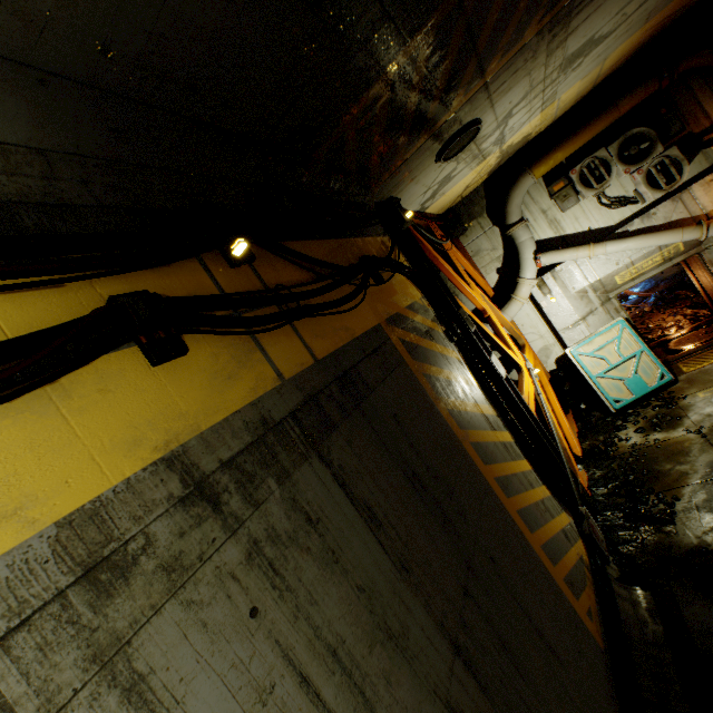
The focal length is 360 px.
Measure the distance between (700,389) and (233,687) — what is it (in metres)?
10.9

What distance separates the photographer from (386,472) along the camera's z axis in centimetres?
270

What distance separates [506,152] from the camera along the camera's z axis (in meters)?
8.59

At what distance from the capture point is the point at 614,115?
8.07 m

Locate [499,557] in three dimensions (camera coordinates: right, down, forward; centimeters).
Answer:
(133, 187, 331)

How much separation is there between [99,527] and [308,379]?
4.81ft

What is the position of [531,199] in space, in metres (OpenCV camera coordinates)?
(4.79, -4.27, 9.73)

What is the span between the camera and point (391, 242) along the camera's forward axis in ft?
18.0

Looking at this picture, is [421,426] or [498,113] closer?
[421,426]

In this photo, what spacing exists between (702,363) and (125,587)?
1234 centimetres

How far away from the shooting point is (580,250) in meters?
9.11

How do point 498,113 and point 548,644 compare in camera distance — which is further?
point 498,113

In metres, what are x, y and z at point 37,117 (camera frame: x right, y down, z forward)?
(-1.56, -1.16, 1.74)

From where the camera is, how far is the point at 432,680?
2.08m

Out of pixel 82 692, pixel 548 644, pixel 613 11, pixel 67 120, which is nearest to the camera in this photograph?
pixel 82 692

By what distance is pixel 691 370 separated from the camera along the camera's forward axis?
357 inches

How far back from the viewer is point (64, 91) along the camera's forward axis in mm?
1757

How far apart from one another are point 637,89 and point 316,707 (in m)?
11.5

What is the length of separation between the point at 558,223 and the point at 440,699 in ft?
34.9

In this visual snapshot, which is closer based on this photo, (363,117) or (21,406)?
(21,406)

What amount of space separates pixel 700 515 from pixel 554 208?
7.58 m

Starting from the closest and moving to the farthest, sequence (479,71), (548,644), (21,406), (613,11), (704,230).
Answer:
(21,406) < (548,644) < (479,71) < (613,11) < (704,230)

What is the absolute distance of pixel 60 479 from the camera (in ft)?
4.28
